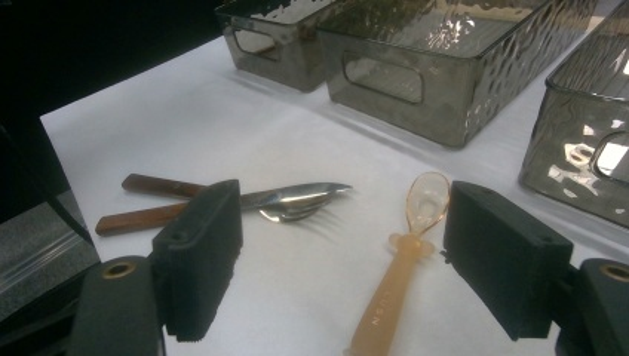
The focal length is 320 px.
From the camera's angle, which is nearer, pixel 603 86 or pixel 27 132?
pixel 603 86

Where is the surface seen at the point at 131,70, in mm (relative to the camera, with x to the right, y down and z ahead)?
(-623, -374, 1095)

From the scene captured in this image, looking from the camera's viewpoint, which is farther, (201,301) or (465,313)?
(465,313)

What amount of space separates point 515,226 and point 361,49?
0.224 meters

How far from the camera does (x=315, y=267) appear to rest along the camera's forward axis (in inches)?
8.08

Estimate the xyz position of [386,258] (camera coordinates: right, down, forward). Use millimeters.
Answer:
(46, 50, 201)

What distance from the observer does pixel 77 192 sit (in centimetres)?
31.0

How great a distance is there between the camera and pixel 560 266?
0.066m

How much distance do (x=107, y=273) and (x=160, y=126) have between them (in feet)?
1.120

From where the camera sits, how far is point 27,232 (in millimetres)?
1265

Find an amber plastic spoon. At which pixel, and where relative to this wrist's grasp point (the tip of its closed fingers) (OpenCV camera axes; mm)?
(401, 260), offset (42, 39, 76)

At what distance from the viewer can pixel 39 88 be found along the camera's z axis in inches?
40.07

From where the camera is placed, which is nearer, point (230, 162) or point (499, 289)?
point (499, 289)

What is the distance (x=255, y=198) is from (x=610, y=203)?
0.221 m

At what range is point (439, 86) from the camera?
0.227 metres

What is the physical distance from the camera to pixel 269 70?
0.386 metres

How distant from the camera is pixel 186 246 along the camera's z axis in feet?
0.213

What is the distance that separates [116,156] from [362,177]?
264 millimetres
